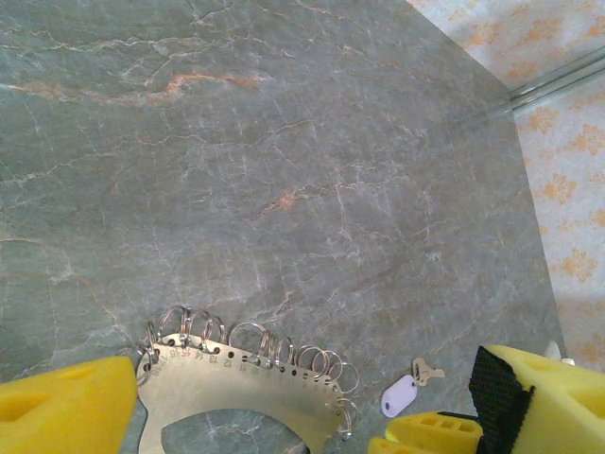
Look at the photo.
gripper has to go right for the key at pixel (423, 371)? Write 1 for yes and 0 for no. 1
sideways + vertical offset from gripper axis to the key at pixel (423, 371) 11.3 cm to the right, then 20.0 cm down
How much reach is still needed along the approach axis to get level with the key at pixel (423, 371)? 18.6 cm
